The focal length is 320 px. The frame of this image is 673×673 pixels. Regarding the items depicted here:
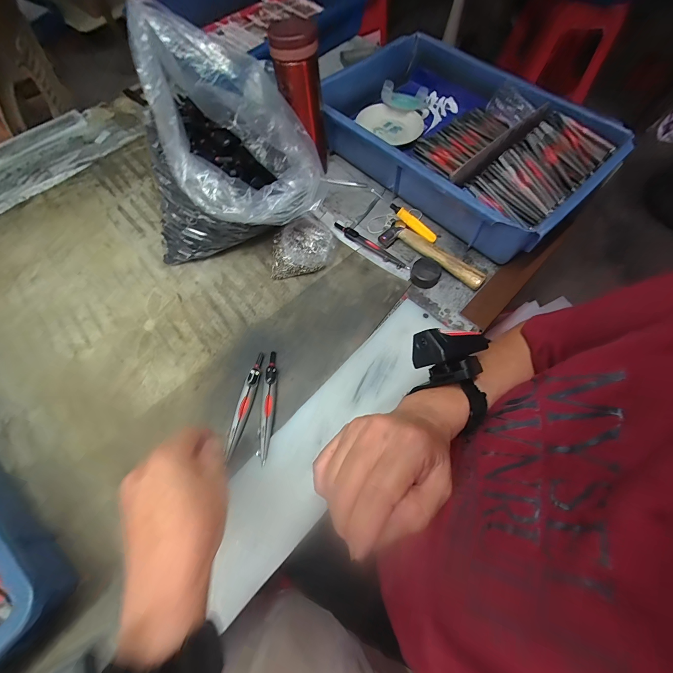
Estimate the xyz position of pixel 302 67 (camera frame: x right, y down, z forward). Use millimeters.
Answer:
(-44, -349, 414)

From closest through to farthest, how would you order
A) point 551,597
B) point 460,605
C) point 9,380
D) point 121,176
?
point 551,597
point 460,605
point 9,380
point 121,176

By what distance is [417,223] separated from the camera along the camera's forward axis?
0.470 meters

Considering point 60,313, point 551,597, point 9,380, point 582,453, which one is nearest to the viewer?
point 551,597

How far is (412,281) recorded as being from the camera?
45.3 centimetres

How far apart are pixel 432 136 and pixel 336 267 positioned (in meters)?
0.311

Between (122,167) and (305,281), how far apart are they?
0.405m

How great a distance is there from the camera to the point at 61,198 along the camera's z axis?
52.5 cm

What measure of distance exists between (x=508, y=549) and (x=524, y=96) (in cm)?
66.3

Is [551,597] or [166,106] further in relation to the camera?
[166,106]

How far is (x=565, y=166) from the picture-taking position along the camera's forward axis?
0.477 metres

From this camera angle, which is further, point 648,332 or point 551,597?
point 648,332

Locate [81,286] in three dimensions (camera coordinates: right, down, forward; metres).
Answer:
(-0.364, -0.071, 0.453)

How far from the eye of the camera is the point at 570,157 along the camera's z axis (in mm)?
480

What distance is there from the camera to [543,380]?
22.7 centimetres

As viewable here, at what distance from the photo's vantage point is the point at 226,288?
45.2 centimetres

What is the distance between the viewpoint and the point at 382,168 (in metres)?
0.507

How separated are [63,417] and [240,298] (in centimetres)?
24.8

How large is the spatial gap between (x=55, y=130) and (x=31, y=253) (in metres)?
0.278

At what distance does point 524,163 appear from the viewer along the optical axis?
0.461 m

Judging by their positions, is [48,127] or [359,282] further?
[48,127]

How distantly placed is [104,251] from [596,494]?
0.618 metres

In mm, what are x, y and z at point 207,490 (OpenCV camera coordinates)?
(-85, 101, 209)
